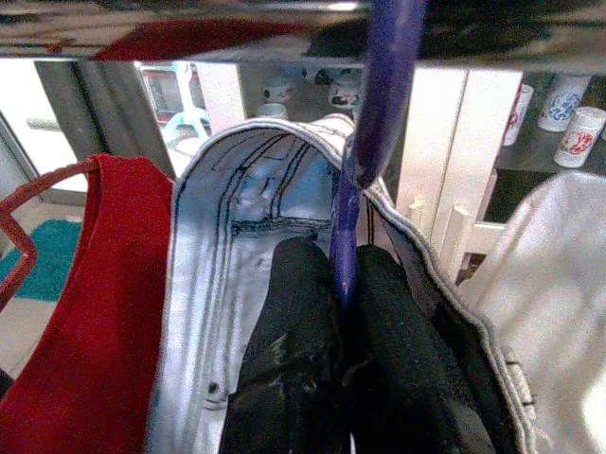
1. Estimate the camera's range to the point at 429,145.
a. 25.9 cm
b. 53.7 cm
b
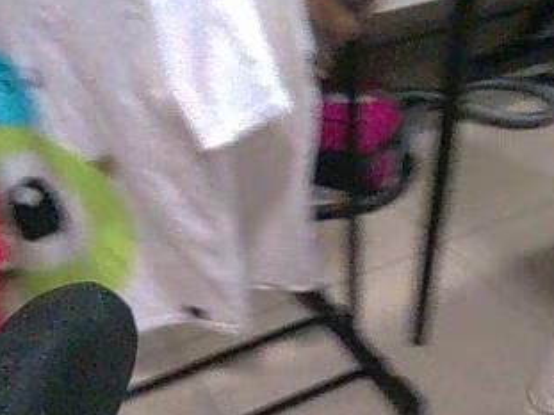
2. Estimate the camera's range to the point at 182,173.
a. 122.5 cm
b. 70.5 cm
b
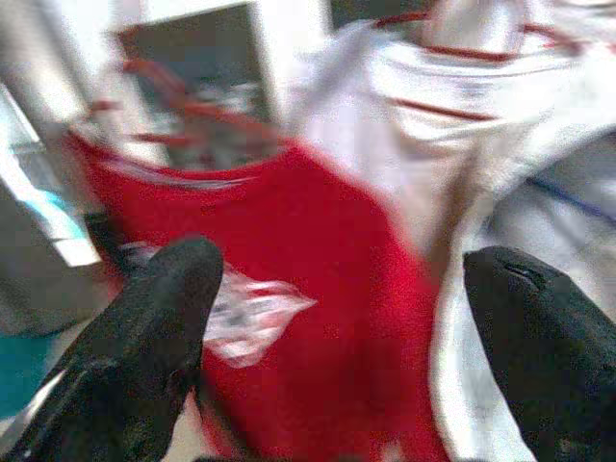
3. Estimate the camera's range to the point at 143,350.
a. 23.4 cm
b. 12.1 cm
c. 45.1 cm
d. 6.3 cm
d
